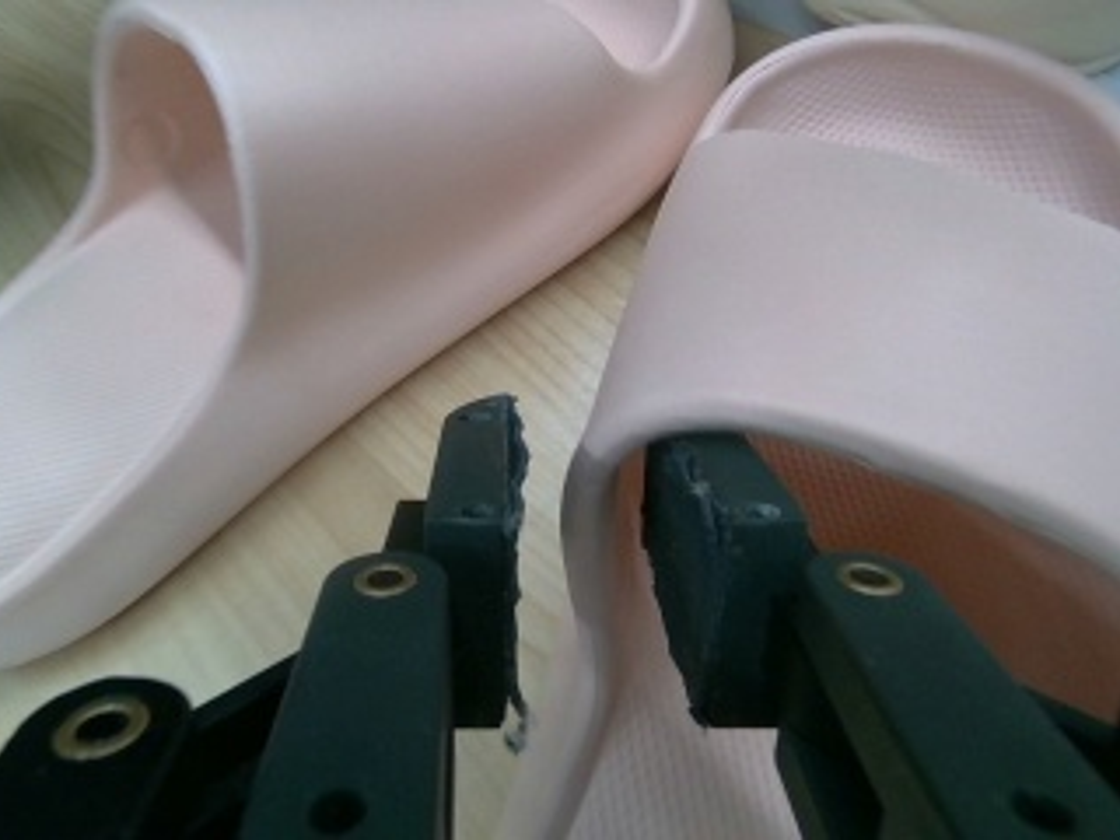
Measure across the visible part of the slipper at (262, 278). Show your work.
Real size ≈ 9.6 cm
Edges: (99, 68), (361, 405)
Size in pixels = sqrt((361 - 99)^2 + (405 - 68)^2) = 427 px
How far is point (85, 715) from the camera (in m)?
0.058
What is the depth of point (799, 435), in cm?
7.7
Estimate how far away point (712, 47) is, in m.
0.184
